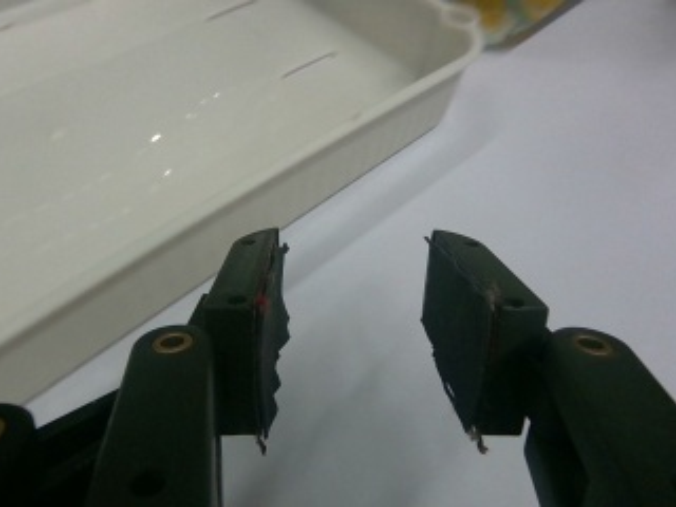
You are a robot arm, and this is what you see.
- Estimate depth: the spot at pixel column 203, row 271.
- The spot at pixel column 203, row 271 sits about 159 millimetres away.
- How far from the spot at pixel column 398, row 298 is the spot at pixel column 457, row 68?
- 94 millimetres or so.
- what is distance between the spot at pixel column 203, row 271 and the spot at pixel column 459, row 104
- Approximately 152 millimetres.
